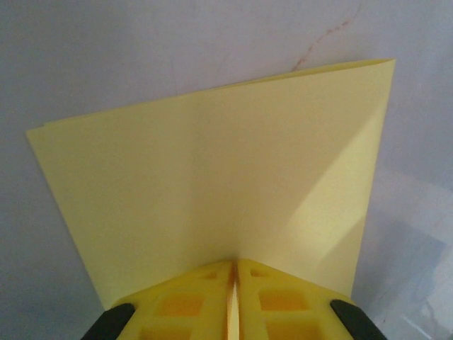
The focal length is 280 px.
lateral gap from the gripper to the paper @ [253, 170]: 6 mm right
